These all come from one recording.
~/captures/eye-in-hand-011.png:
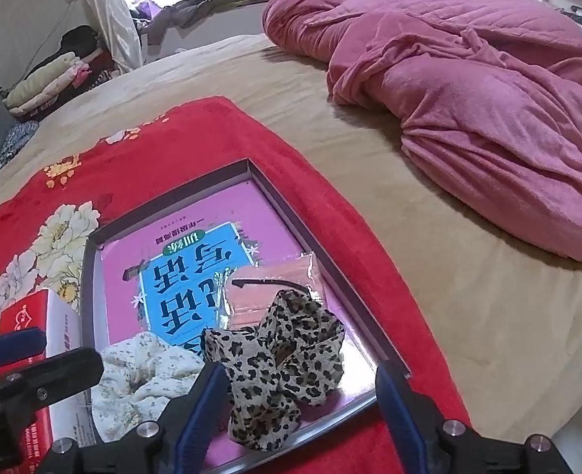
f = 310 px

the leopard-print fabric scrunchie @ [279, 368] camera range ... 18.2 centimetres.
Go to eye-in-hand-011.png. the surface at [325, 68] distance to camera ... 75.7 centimetres.
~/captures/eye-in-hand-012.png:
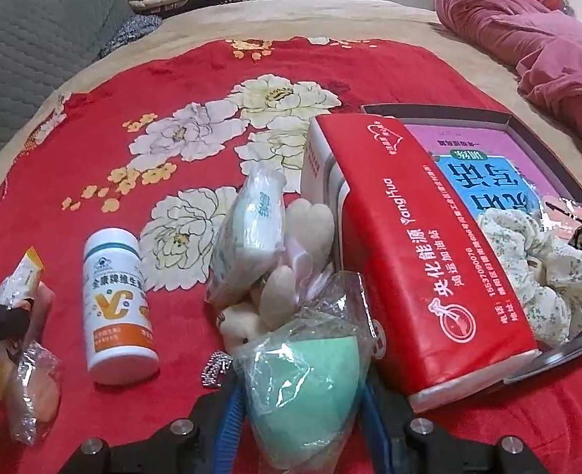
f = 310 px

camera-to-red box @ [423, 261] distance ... 12.0 centimetres.
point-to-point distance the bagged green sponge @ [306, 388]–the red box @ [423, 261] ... 7.0 centimetres.
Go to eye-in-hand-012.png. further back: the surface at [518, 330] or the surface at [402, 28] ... The surface at [402, 28].
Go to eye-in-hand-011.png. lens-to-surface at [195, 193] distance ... 36.5 centimetres.
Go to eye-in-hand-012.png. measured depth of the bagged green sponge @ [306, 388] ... 8.8 centimetres.
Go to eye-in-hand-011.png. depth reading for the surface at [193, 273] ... 29.3 centimetres.
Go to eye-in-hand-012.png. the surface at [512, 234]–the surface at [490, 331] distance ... 10.6 centimetres.
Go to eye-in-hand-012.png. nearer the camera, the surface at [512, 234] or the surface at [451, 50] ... The surface at [512, 234].
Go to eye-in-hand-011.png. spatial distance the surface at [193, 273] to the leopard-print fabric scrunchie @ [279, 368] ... 14.9 centimetres.
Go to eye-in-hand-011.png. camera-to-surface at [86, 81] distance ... 141.0 centimetres.
